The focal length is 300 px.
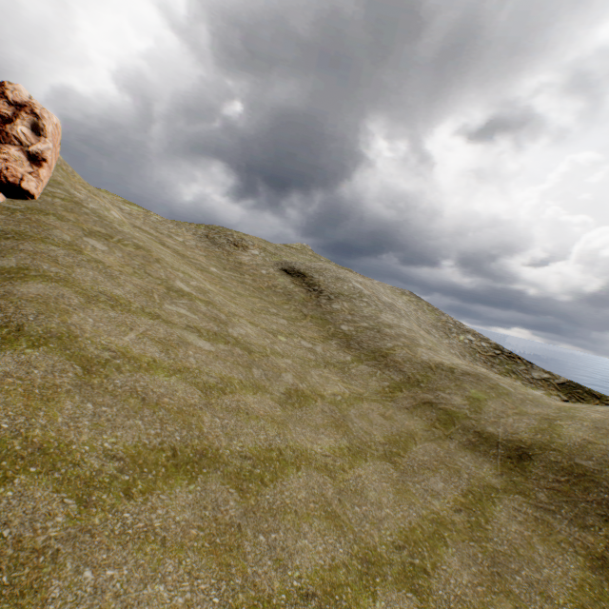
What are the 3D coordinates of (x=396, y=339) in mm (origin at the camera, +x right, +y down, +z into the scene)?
(6719, 2541, 22281)

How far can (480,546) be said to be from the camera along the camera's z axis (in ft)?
27.3

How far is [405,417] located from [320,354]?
5.99 metres

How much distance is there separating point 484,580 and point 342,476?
403 centimetres

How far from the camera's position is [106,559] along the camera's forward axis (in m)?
4.64

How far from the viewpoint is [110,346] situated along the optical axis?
27.3ft

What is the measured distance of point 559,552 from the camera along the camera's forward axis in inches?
337

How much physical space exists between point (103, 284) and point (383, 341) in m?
17.0

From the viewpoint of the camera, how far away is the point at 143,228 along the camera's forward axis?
26.9m

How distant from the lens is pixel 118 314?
32.7 feet

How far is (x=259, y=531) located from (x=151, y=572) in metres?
2.19

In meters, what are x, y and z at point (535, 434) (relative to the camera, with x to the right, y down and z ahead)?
(9.80, 5.52, 12.94)

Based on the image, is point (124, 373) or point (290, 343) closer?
point (124, 373)

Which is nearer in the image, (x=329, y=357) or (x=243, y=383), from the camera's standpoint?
(x=243, y=383)

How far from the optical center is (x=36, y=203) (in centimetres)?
1397

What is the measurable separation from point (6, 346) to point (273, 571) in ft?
23.8

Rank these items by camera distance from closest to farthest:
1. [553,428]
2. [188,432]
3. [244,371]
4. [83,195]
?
[188,432]
[244,371]
[553,428]
[83,195]

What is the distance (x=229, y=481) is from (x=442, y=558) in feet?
18.8

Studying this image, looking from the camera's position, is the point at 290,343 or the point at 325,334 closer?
the point at 290,343

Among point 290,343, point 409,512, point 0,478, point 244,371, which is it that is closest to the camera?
point 0,478

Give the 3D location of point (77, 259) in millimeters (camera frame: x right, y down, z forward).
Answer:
(-8426, -1678, 11305)

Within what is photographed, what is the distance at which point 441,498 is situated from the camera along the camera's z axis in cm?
973

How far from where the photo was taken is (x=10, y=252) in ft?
32.0
